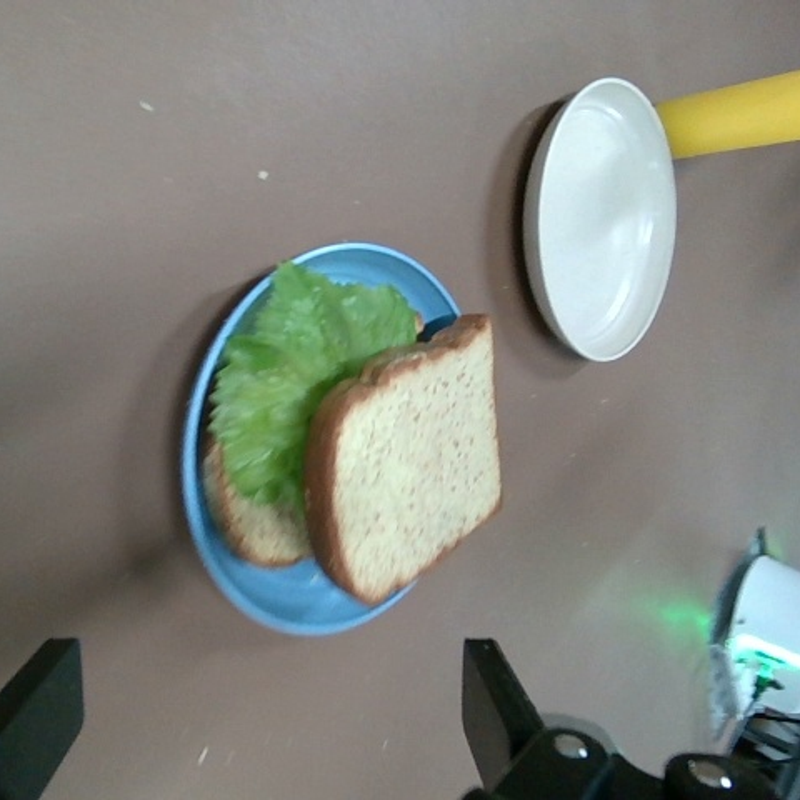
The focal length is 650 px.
> Compute the lateral displacement of the slice at (404, 482) from the center of the fingertips. A rough figure will do. Spell it out.
right: five centimetres
> In the approach direction, what's the distance between the fingertips and the slice at (404, 482)? A rough figure will do. Spell it out.
fourteen centimetres
> Determine, in the wrist camera frame, whether the TCP must shift up or down to point straight at the slice at (404, 482).
up
